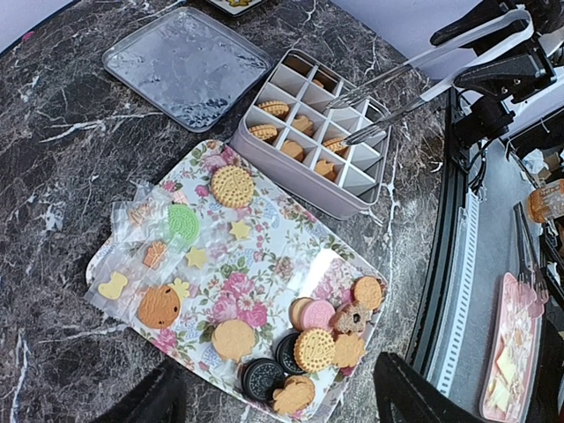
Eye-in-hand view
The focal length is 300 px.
Does the round tan cookie near <232, 182> measure wider than 10 cm across? No
Find the depth of the round tan cookie near <232, 182>. Measure in cm. Just the number. 32.6
Next, the distance between the floral tray near <251, 278> and the round tan cookie near <232, 182>. Measure in cm. Just the number. 10.4
